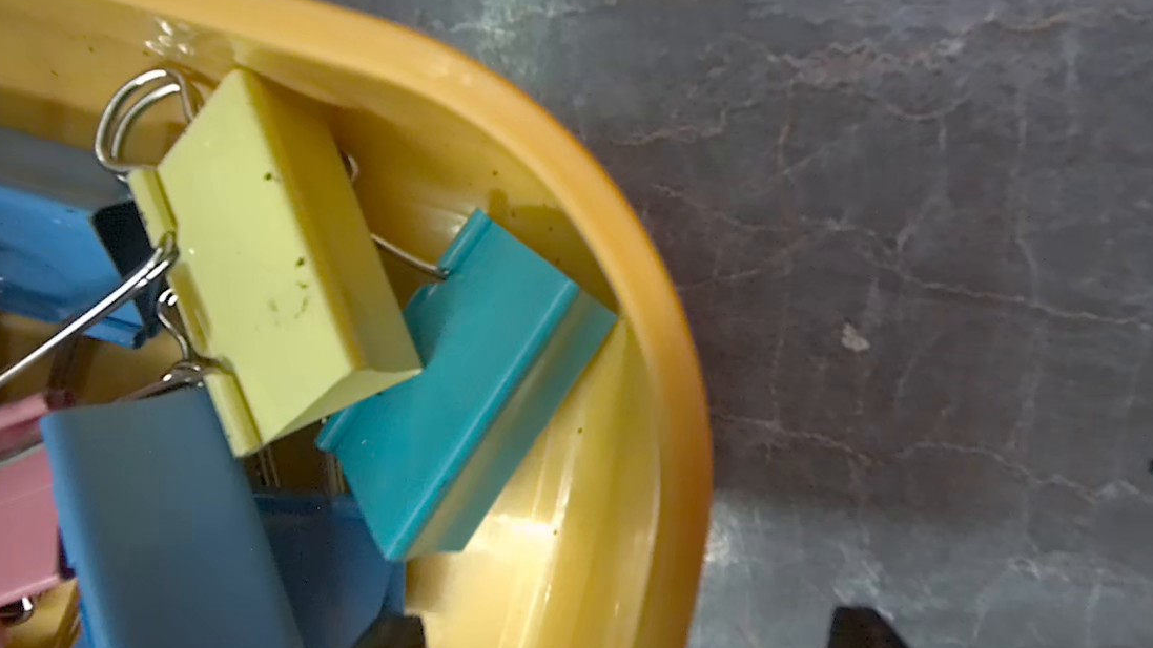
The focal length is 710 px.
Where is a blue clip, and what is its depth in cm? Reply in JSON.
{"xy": [507, 329], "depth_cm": 12.0}
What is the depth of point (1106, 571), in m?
0.144
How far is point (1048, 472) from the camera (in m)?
0.143
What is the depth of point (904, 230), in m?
0.141
